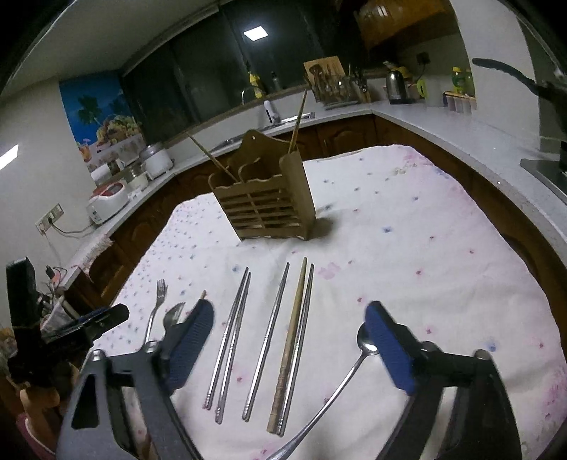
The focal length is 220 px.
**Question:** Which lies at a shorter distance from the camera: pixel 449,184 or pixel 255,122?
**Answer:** pixel 449,184

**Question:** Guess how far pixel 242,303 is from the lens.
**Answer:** 29.0cm

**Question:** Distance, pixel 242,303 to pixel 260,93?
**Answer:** 177.3cm

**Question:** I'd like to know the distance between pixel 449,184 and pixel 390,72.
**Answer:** 113.8cm

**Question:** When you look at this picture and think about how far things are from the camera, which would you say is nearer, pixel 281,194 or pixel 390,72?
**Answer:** pixel 281,194

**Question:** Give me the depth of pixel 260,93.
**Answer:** 147.8cm

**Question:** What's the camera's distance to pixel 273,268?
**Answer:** 32.7cm

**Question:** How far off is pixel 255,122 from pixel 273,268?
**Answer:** 172.5cm

